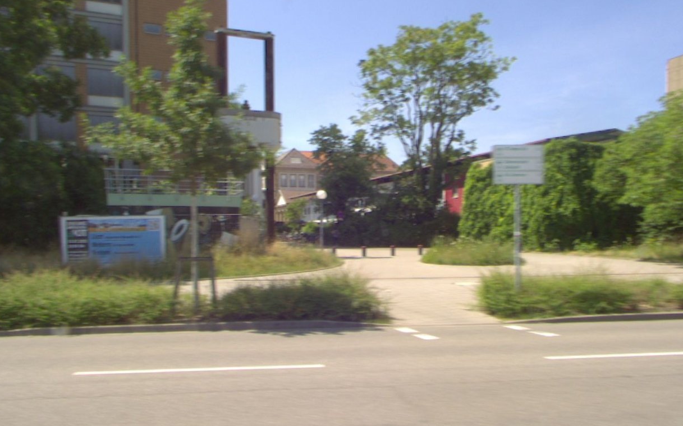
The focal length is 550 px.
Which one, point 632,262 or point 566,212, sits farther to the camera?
point 566,212

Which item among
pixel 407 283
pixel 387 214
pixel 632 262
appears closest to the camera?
pixel 407 283

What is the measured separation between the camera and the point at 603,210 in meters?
29.7

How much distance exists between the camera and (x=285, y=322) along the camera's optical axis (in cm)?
987

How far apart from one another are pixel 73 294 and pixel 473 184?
29669mm

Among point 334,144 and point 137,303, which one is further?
point 334,144

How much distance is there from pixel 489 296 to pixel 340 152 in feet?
123

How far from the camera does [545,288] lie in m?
11.2

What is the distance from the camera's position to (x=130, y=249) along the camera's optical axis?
1889 centimetres

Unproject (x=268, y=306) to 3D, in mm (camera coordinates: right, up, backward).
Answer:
(-1350, -1675, -10076)

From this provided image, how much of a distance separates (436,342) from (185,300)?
5.05 m

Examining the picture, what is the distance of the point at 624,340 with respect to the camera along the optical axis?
343 inches

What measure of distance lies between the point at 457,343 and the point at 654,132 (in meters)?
17.6

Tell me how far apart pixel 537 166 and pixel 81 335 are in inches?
357

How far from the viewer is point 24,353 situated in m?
7.67

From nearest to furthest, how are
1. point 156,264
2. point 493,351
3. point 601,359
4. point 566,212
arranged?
point 601,359 < point 493,351 < point 156,264 < point 566,212

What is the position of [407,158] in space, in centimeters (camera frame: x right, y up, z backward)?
(524, 411, -4416)

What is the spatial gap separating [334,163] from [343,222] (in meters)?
6.47

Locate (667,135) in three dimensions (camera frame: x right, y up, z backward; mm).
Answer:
(12621, 2879, -21686)

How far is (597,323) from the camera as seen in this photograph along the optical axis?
10593mm

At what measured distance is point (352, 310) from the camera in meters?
10.3

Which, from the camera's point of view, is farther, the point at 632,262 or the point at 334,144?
the point at 334,144

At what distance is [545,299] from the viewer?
35.7 ft
